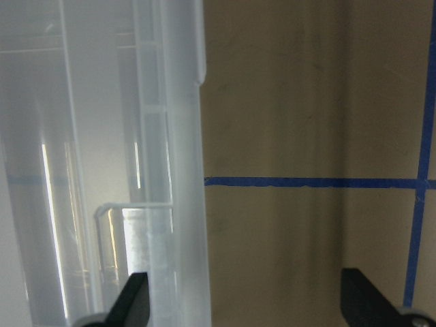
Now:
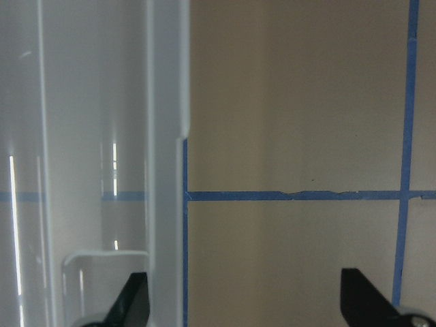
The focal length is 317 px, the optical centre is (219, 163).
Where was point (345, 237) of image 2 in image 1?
out of view
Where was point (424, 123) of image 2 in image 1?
out of view
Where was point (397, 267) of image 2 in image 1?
out of view
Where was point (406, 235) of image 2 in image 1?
out of view
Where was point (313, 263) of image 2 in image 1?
out of view
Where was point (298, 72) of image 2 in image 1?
out of view
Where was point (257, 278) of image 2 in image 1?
out of view
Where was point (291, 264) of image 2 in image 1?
out of view
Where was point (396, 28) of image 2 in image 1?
out of view
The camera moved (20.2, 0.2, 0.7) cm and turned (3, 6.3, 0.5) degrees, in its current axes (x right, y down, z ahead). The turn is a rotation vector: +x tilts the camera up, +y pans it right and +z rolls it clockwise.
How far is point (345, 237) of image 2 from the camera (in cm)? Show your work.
Match in image 1: out of view, so can't triangulate
Estimated depth ≈ 34.1 cm
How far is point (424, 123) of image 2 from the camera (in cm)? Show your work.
Match in image 1: out of view, so can't triangulate
Estimated depth ≈ 33.0 cm
